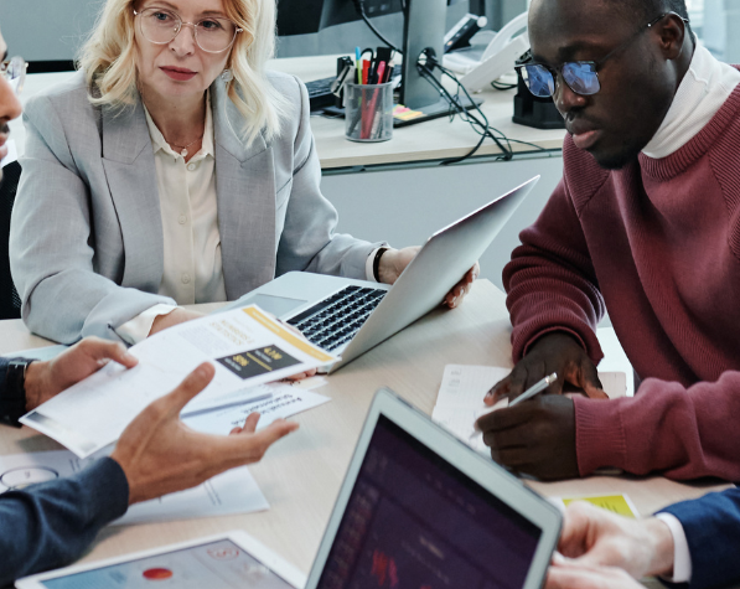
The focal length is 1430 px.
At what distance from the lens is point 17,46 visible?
3.88 m

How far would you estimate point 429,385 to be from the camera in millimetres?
1968

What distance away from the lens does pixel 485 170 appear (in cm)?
315

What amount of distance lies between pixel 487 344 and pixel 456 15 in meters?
1.84

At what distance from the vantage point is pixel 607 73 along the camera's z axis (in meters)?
1.91

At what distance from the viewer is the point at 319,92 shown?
11.5 ft

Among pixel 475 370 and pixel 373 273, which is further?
pixel 373 273

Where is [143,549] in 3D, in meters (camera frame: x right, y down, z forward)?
(-0.24, 0.27, 1.50)

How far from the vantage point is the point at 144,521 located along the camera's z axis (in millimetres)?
1566

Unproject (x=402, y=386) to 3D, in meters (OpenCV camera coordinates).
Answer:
(0.04, 0.13, 1.97)

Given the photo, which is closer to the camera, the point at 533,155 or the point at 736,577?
the point at 736,577

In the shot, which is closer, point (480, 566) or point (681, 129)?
point (480, 566)

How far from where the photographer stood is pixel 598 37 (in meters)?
1.91

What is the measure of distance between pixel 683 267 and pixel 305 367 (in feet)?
1.78

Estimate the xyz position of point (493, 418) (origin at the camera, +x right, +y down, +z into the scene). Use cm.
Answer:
(15, 15, 169)

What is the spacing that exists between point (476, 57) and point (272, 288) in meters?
2.64

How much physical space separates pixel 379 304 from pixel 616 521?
65 cm

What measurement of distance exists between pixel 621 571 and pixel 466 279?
3.38 ft

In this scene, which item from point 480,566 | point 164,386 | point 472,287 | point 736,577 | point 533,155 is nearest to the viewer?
point 480,566

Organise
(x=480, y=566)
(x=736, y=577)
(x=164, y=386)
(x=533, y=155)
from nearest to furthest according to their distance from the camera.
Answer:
(x=480, y=566)
(x=736, y=577)
(x=164, y=386)
(x=533, y=155)

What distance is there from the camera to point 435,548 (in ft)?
3.64

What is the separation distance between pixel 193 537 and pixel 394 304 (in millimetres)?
568

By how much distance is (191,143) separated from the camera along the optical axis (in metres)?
2.44
